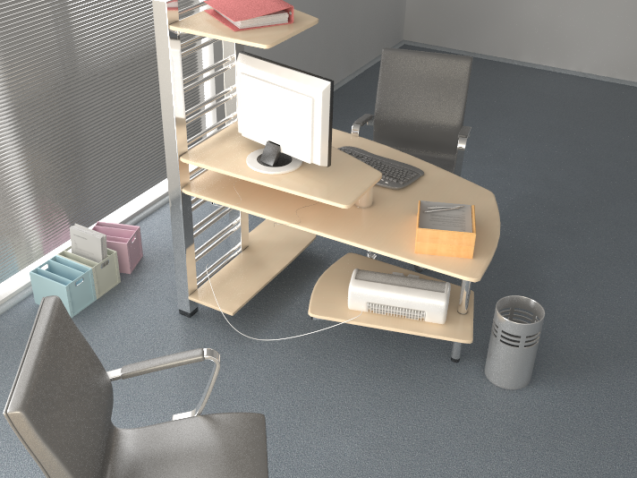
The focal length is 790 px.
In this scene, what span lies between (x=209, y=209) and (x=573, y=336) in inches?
88.2

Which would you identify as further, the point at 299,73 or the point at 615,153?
the point at 615,153

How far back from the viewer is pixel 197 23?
318 cm

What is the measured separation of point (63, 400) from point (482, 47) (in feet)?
19.9

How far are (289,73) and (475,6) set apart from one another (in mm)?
4491

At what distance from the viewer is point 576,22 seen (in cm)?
685

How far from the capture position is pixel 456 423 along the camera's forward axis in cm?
337

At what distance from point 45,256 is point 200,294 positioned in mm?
1011

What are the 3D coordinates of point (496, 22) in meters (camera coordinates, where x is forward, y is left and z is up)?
(7.18, -1.60, 1.95)

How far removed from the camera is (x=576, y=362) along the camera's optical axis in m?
3.74

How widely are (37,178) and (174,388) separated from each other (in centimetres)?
136

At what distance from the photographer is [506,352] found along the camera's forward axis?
3469 mm

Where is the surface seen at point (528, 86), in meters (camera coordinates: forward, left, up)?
(6.78, -1.78, 1.30)

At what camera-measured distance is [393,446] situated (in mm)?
3255

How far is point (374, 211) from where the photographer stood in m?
3.42

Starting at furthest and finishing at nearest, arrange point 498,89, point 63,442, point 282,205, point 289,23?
point 498,89
point 282,205
point 289,23
point 63,442

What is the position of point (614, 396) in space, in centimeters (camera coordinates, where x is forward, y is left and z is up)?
(355, -131, -70)

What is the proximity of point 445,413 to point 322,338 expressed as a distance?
72cm

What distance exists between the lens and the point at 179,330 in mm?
3854

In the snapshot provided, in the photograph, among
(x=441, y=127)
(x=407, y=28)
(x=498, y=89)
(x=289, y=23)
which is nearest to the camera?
(x=289, y=23)

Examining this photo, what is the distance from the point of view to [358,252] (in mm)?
4490

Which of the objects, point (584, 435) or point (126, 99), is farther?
point (126, 99)

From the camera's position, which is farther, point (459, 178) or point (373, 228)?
point (459, 178)
